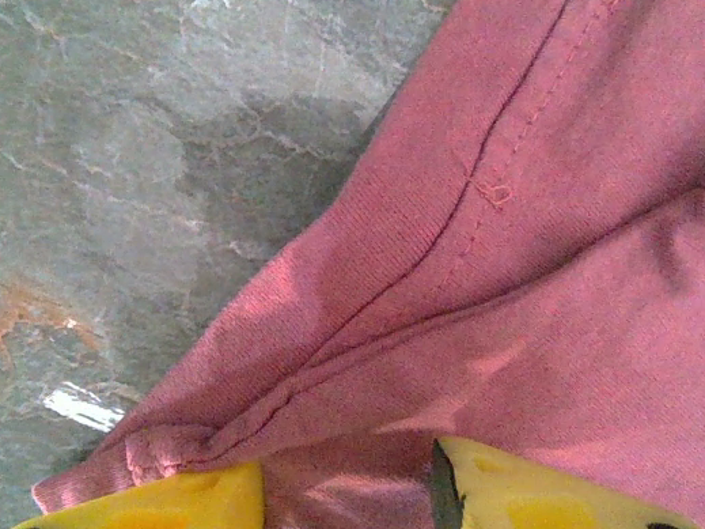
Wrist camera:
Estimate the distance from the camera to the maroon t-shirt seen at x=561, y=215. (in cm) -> 10 centimeters
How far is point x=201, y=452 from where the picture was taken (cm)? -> 9 centimeters
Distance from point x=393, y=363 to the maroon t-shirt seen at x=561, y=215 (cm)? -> 4 centimeters
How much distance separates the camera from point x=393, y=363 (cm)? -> 9 centimeters
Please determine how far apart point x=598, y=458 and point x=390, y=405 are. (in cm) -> 4 centimeters
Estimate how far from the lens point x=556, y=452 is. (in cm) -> 10 centimeters
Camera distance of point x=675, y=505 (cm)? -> 11 centimeters
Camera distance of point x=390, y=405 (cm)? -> 10 centimeters
